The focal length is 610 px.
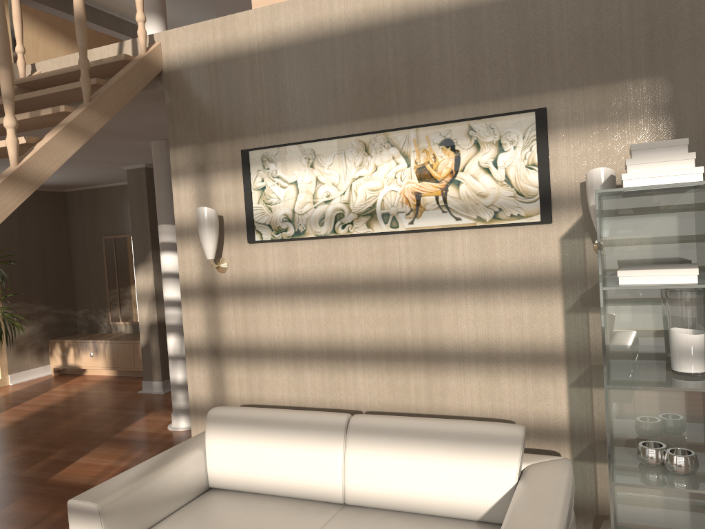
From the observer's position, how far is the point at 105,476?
4.13 m

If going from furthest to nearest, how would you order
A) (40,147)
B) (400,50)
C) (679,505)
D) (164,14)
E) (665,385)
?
(164,14) > (400,50) > (40,147) > (679,505) > (665,385)

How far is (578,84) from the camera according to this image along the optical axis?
254cm

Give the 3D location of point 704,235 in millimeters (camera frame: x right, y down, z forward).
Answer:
(1240, -103, 2150)

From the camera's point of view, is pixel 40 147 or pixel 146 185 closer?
pixel 40 147

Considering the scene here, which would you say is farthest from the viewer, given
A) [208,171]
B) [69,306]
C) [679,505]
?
[69,306]

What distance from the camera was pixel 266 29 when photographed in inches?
122

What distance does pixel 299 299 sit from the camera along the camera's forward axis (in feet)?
10.3

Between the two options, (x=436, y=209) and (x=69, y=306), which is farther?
(x=69, y=306)

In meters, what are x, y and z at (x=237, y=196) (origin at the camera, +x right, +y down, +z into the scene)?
(-0.61, -0.36, 3.24)

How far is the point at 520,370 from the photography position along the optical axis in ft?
8.90

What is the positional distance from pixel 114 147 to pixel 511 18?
146 inches

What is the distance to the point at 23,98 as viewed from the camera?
10.6 feet

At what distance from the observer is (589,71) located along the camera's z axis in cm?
252

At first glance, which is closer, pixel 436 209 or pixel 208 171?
pixel 436 209

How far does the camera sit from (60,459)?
14.9 feet

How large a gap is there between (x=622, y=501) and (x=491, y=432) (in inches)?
21.8

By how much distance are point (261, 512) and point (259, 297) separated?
112 cm

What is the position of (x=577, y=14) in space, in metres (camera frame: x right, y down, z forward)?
(0.93, -1.03, 2.52)

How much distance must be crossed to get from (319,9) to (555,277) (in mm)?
1701

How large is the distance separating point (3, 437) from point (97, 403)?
3.49ft

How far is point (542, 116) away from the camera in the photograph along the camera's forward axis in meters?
2.58

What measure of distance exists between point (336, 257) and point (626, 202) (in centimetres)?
136
